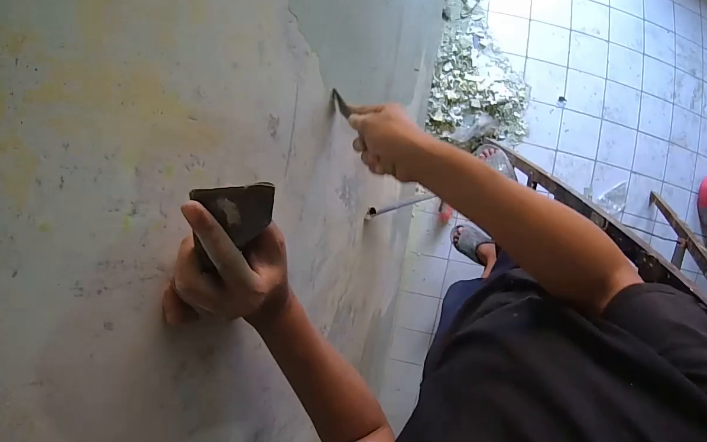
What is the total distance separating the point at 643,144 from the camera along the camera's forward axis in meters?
1.363

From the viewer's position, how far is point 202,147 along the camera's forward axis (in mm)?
270

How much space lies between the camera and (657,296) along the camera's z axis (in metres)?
0.236

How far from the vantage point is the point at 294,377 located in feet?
1.200

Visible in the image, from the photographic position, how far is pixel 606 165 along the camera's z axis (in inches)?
57.69

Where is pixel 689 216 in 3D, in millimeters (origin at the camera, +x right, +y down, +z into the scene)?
(1741, -65, 1295)

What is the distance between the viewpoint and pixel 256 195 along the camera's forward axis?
0.759 ft

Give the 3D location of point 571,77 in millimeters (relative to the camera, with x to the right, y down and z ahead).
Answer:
(1041, -723, 1443)

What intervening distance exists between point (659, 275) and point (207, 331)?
0.688 m

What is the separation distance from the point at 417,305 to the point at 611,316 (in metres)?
1.596

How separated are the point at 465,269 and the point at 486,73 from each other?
959 mm

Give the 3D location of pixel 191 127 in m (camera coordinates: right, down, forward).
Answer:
(-0.123, -0.072, 0.251)

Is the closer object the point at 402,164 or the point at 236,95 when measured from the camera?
the point at 236,95

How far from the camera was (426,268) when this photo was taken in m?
1.871

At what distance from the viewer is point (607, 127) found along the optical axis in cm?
142.7

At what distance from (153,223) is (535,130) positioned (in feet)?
5.629

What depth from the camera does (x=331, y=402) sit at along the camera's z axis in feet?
1.213

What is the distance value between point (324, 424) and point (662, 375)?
0.358 m

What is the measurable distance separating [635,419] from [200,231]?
310mm
